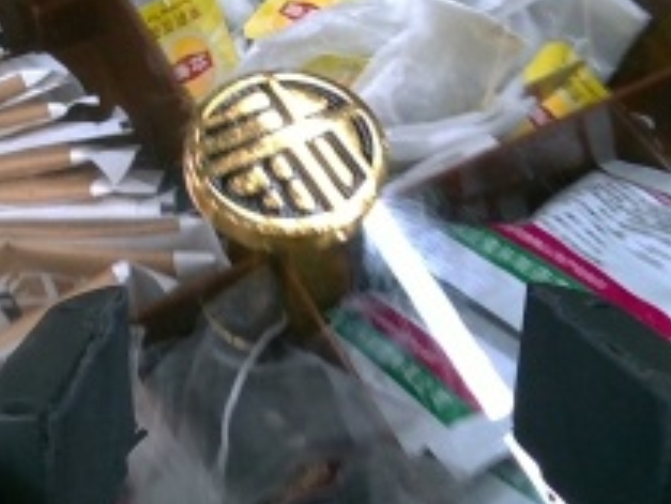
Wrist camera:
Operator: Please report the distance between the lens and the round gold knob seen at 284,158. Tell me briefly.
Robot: 111 mm, roughly.
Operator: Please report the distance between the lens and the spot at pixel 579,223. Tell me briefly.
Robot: 168 mm, roughly.
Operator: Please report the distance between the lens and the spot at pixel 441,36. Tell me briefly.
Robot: 172 mm, roughly.
